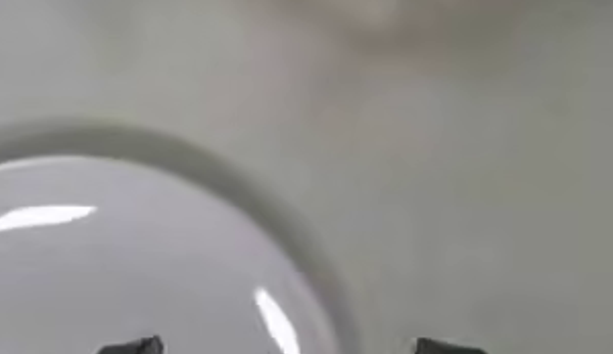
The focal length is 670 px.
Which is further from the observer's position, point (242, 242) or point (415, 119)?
point (415, 119)

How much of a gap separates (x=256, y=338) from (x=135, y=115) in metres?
0.150

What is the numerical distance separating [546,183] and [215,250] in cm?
23.6

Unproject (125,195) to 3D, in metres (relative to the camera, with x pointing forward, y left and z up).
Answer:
(0.369, 0.102, -0.010)

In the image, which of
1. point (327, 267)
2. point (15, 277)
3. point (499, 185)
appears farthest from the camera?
point (499, 185)

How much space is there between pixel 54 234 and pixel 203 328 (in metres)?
0.101

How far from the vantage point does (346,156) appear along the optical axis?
0.430 m

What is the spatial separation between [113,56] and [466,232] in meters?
0.252

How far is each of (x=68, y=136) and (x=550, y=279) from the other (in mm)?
327

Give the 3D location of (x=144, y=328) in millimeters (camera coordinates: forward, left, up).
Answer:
(378, 94, -87)

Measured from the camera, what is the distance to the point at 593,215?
0.477m

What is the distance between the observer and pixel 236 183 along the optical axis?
0.408 metres

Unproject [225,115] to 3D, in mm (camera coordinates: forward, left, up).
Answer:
(411, 50, 37)

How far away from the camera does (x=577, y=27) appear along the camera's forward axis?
49.0cm

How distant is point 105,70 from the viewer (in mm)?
393

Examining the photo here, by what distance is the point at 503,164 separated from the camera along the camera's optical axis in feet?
1.514

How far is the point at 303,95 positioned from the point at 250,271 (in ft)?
0.385

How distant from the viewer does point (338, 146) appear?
42.9 cm

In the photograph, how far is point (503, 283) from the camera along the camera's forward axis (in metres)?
0.452

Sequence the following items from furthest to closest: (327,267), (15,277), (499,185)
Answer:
(499,185) → (327,267) → (15,277)

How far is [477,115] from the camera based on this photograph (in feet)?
1.509

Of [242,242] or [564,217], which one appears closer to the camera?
[242,242]
